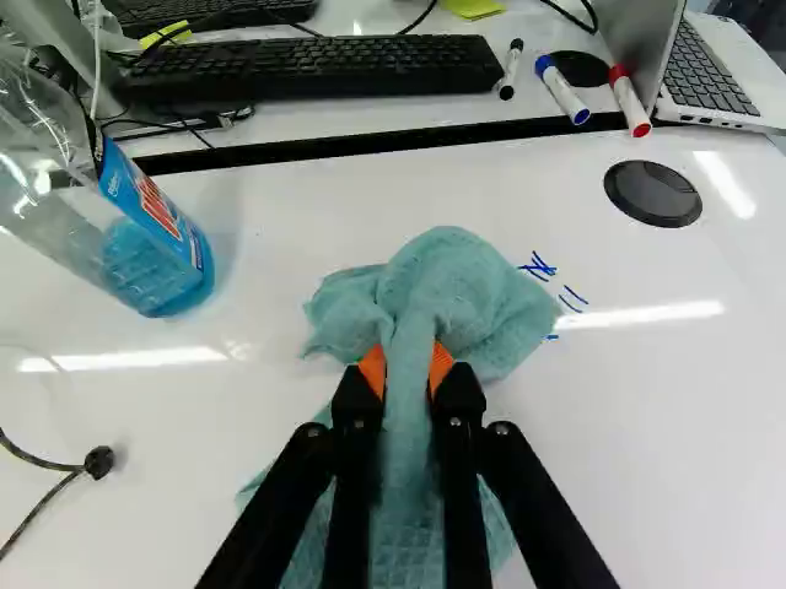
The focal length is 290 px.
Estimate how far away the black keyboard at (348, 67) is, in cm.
33.4
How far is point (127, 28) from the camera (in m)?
0.422
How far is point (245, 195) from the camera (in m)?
0.290
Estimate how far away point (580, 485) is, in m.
0.175
